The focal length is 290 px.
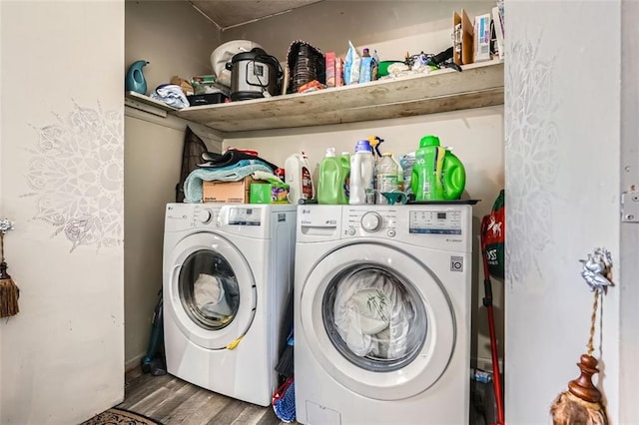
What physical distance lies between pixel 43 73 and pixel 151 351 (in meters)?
1.49

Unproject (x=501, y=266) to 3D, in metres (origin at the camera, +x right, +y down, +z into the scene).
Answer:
(0.80, 0.24, 1.29)

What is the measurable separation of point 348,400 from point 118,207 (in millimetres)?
1341

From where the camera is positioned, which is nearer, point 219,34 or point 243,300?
point 243,300

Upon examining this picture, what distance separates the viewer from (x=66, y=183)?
1.21 m

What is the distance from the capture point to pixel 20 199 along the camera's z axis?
3.53 feet

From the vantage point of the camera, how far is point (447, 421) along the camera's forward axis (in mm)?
1047

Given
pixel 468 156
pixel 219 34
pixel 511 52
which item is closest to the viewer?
pixel 511 52

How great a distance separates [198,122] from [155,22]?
2.07ft

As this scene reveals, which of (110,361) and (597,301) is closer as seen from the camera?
(597,301)

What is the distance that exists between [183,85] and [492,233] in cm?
200

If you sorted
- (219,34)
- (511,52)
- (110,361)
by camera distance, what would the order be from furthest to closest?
(219,34) > (110,361) > (511,52)

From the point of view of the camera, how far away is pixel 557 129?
647 millimetres

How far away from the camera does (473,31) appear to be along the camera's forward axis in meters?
1.30

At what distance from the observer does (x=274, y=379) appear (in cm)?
140

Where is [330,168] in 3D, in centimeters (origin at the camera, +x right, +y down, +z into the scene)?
(6, -22, 143)

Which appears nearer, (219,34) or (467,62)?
(467,62)

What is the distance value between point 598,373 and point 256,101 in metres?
1.74

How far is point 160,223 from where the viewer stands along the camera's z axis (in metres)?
1.93

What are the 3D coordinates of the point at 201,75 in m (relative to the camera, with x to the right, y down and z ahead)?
(-0.90, -1.04, 2.23)

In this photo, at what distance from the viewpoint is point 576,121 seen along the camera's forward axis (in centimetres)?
57

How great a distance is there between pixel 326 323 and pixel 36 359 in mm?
1129

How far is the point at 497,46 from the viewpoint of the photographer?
1.25 metres
